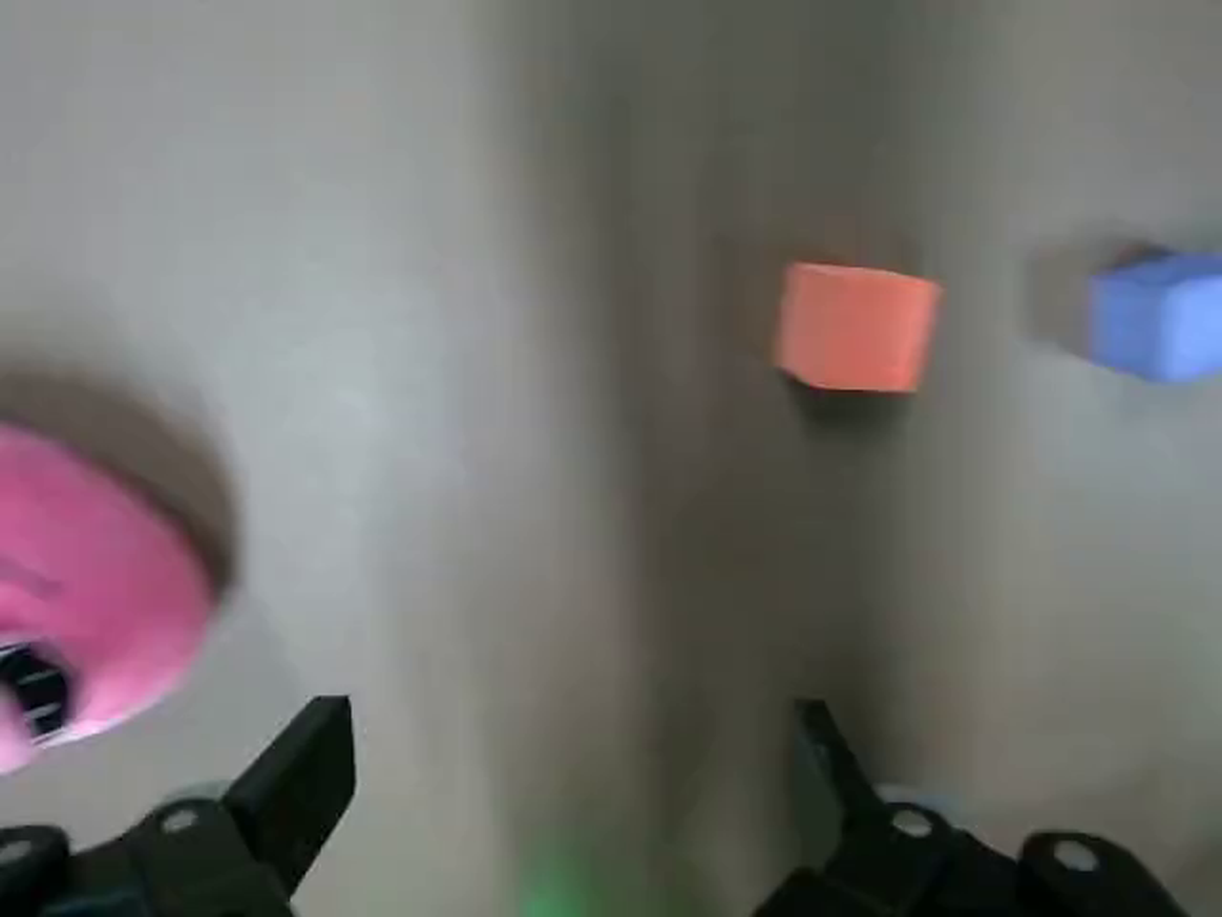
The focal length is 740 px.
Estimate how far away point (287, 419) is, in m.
0.450
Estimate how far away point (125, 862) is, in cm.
9.2
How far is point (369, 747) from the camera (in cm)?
54.4
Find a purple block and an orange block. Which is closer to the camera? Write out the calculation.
Purple block: pixel (1159, 319), depth ≈ 45.4 cm
Orange block: pixel (858, 327), depth ≈ 40.9 cm
Compare the depths: 40.9 < 45.4
Closer: orange block
